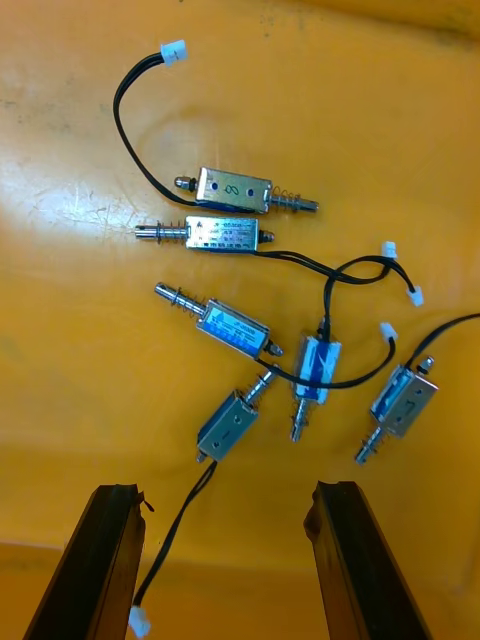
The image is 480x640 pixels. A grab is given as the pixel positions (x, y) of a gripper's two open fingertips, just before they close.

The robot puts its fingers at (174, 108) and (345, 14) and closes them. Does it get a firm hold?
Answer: No

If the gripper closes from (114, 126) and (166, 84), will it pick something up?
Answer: No

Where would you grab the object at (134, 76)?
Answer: [[68, 147], [237, 52]]

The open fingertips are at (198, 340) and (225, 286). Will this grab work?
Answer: Yes

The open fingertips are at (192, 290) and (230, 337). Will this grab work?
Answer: No

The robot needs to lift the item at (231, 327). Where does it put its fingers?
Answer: [[191, 347], [229, 278]]

